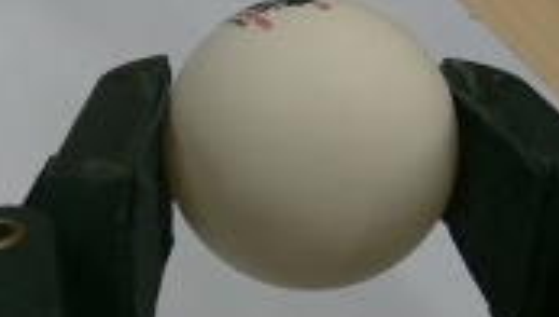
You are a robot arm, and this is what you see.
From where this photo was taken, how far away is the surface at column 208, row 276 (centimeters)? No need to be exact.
26cm
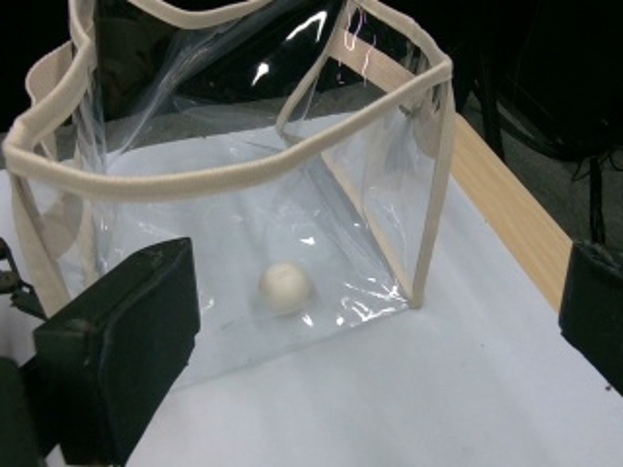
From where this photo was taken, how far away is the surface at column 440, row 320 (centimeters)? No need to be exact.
35cm
